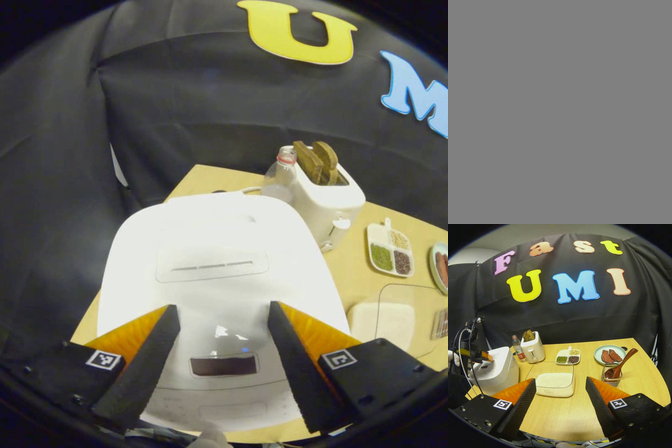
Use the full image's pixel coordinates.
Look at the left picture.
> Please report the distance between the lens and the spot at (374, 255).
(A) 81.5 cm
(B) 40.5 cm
(B) 40.5 cm
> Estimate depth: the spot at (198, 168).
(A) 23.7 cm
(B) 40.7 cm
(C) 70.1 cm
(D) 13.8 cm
(C) 70.1 cm
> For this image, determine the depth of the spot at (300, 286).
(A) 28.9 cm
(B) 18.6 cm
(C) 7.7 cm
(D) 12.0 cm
(B) 18.6 cm
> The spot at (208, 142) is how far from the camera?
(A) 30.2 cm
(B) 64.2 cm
(B) 64.2 cm
